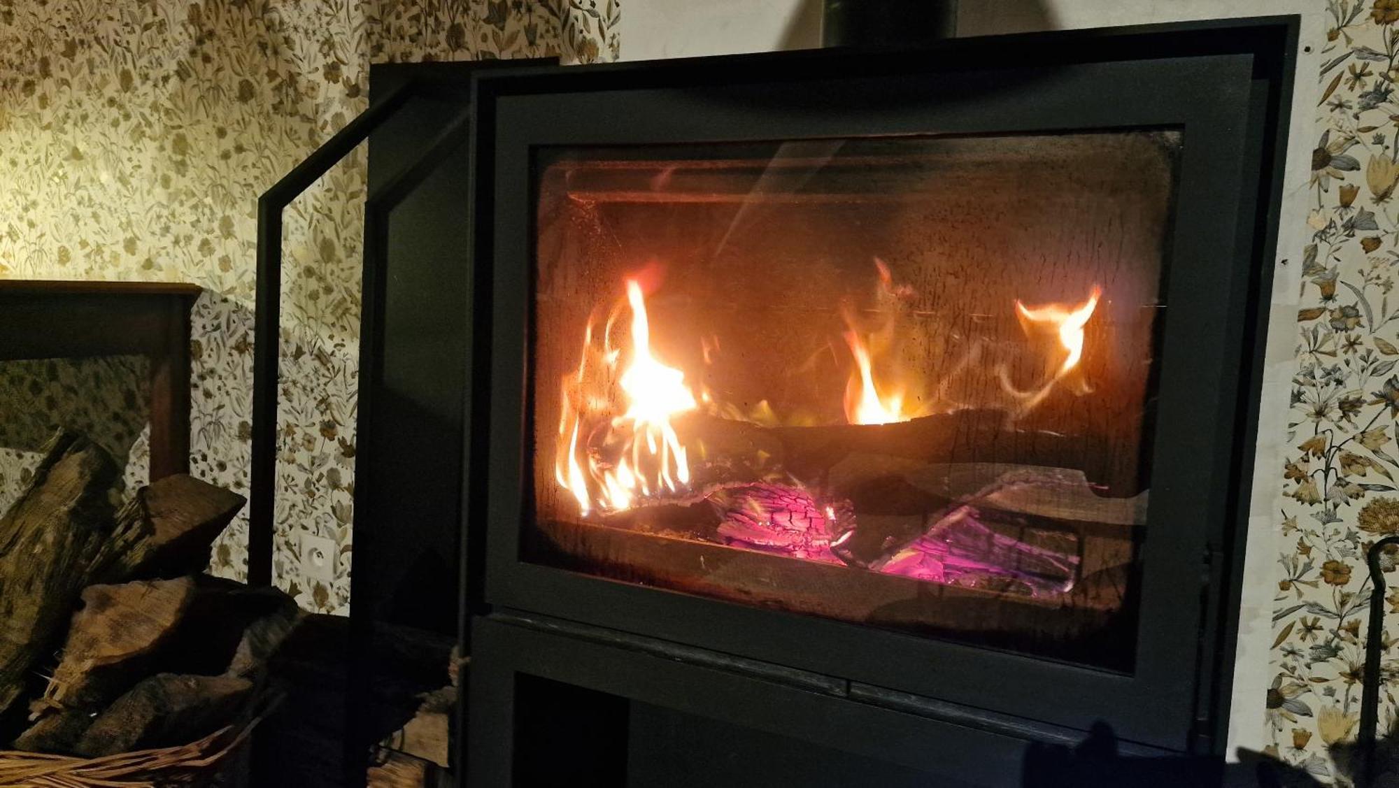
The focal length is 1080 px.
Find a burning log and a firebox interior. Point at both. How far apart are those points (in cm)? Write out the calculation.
Burning log: pixel (890, 447), depth ≈ 89.7 cm
Firebox interior: pixel (857, 375), depth ≈ 91.3 cm
Difference across the image ≈ 6.5 cm
Depth difference = 91.3 − 89.7 = 1.6 cm
Straight-line distance = √(difference across the image² + depth difference²) = √(6.5² + 1.6²) = 6.7 cm
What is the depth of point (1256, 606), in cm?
96.4
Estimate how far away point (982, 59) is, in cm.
82.5
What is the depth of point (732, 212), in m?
0.933
